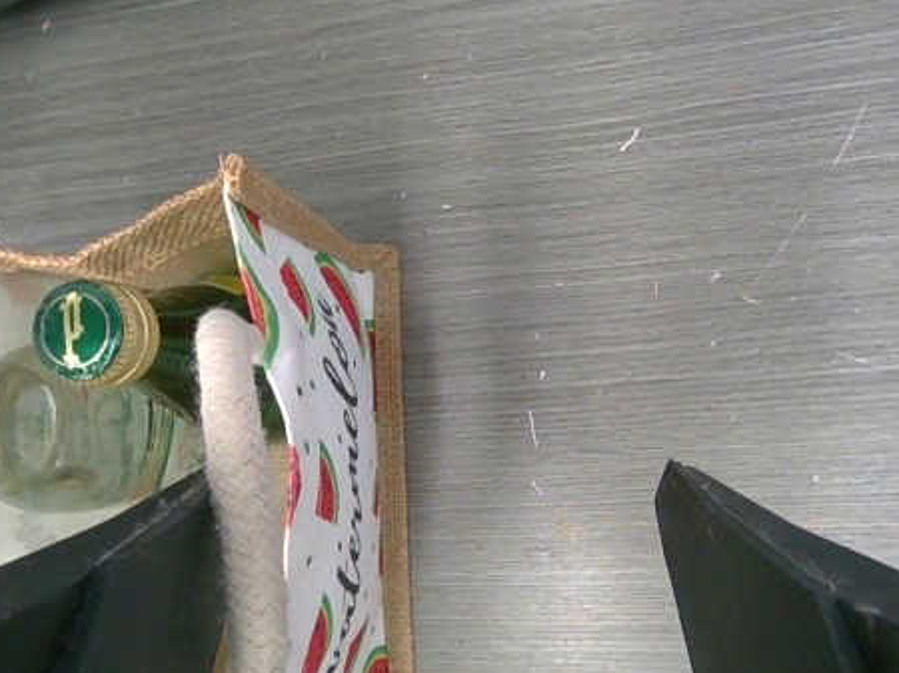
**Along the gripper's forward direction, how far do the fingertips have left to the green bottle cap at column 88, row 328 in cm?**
5.3cm

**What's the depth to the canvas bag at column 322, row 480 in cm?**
24.9cm

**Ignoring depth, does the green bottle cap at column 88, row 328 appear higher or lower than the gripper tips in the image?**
higher

